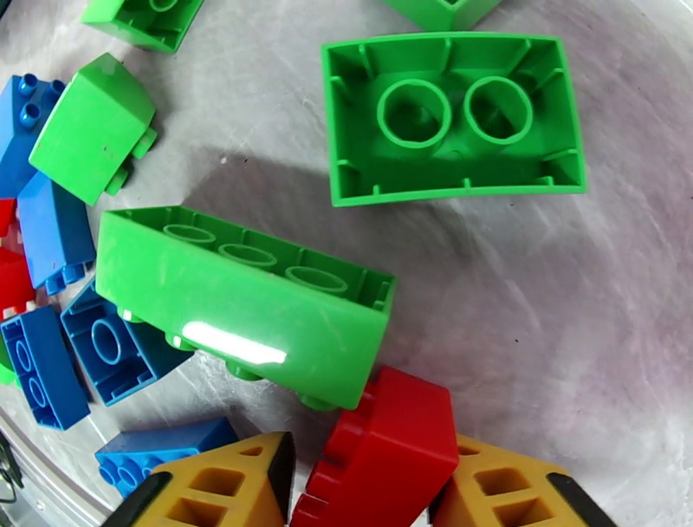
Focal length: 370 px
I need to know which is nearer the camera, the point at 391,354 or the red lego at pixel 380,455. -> The red lego at pixel 380,455.
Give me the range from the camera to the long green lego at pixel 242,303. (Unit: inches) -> 2.4 inches.
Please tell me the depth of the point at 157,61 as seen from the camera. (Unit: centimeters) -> 8.8 centimeters.
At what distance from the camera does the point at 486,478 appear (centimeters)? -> 6.8 centimeters.
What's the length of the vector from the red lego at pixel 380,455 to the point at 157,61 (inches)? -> 4.8 inches.
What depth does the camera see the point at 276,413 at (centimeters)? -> 9.9 centimeters.
